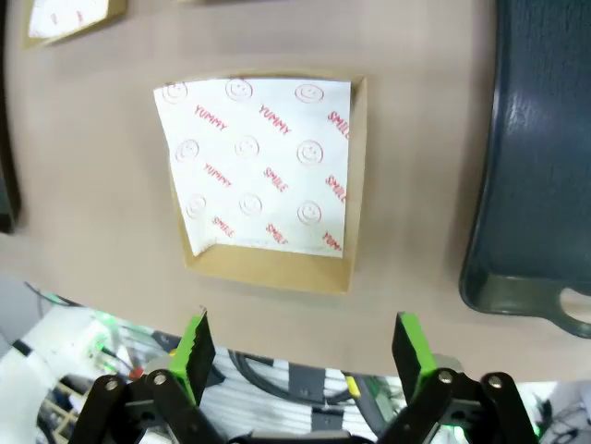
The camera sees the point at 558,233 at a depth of 0.197 m.
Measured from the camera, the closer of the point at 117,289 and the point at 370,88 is the point at 370,88.
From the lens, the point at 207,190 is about 0.245 m away.
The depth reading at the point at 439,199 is 0.220 m.
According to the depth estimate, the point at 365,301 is 0.268 m from the camera.
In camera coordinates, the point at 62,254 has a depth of 0.343 m.
